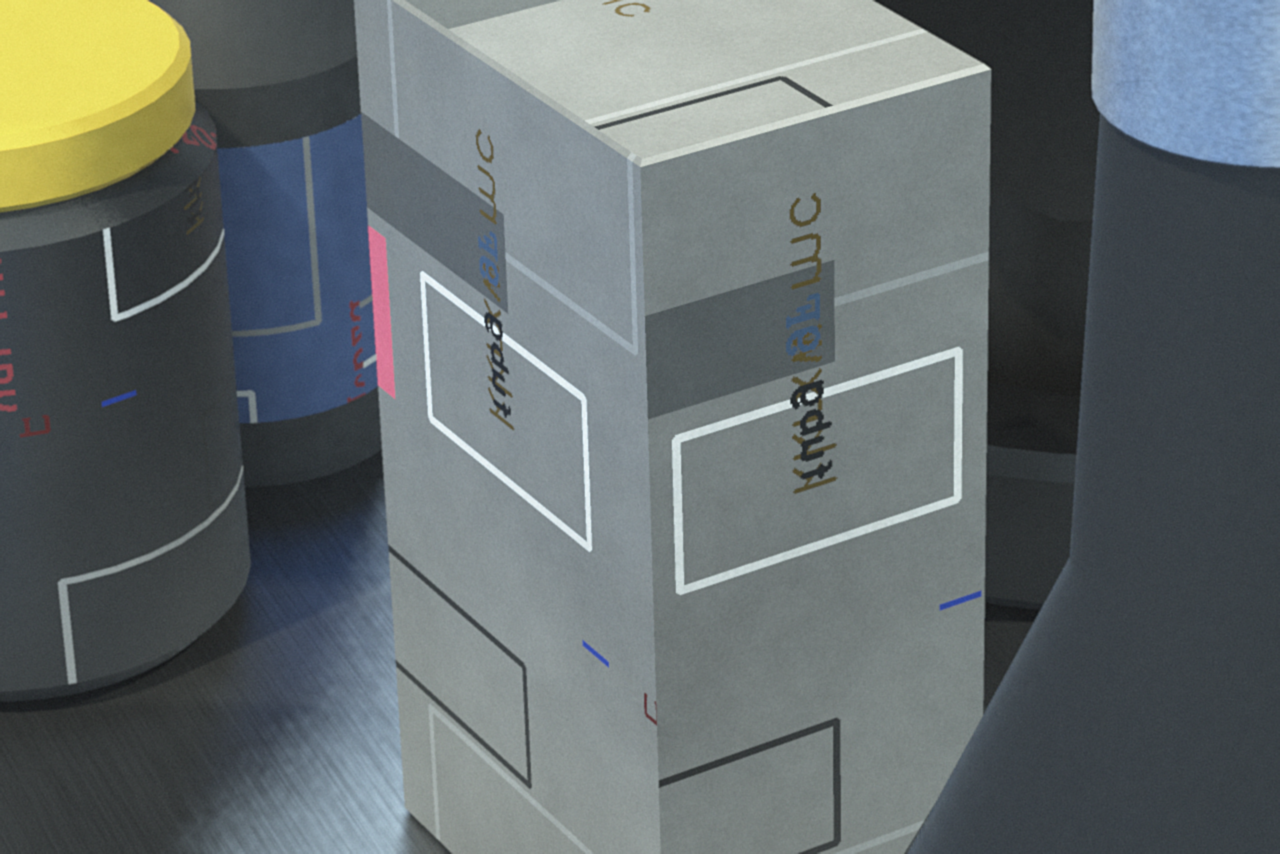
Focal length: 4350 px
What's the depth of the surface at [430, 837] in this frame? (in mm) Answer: 782 mm.
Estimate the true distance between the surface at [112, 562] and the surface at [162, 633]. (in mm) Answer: 21 mm.
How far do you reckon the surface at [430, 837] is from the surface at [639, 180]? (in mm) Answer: 180 mm.
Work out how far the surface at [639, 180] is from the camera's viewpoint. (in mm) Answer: 645 mm.
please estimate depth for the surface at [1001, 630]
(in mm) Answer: 841 mm.
